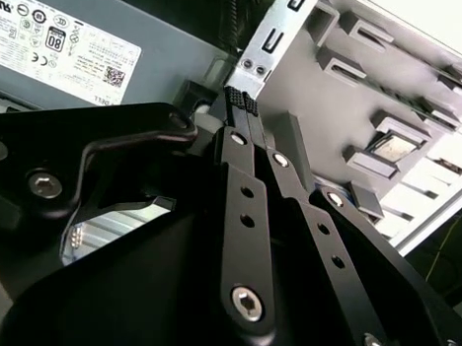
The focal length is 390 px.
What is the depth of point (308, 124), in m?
0.394
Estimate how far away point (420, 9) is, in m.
0.335
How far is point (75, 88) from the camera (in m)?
0.214
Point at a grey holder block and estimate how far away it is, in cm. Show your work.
Position in the image: (347, 71)
Edges: (316, 55), (362, 78)
Span in pixels = √((362 − 316)² + (78 − 55)²) = 51 px
True span ≈ 4.6 cm
Depth = focal length × true span / span in pixels = 390 × 4.6 / 51 = 35.2 cm
